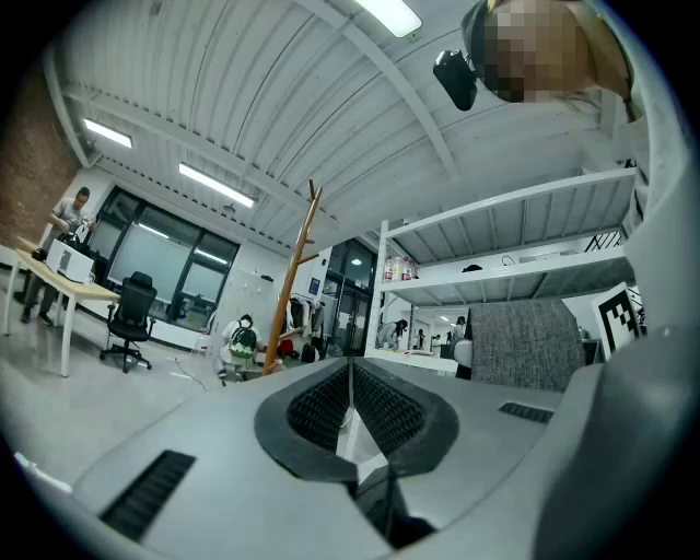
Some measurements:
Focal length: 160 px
Between the wooden coat rack located at 292,278 and the surface at 238,352, the one closer to the camera is the wooden coat rack located at 292,278.
Measured from the camera, the farther of the surface at 268,253 and the surface at 338,139 is the surface at 268,253.
Of the surface at 354,234 and the surface at 340,164, the lower depth value goes to the surface at 340,164.
distance from the surface at 257,231 to the wooden coat rack located at 292,278 is roughly 3.70 metres
The image puts the surface at 325,240 at a depth of 3.19 metres.
The estimated distance from the surface at 325,240 to the surface at 238,352 is 2.43 metres.
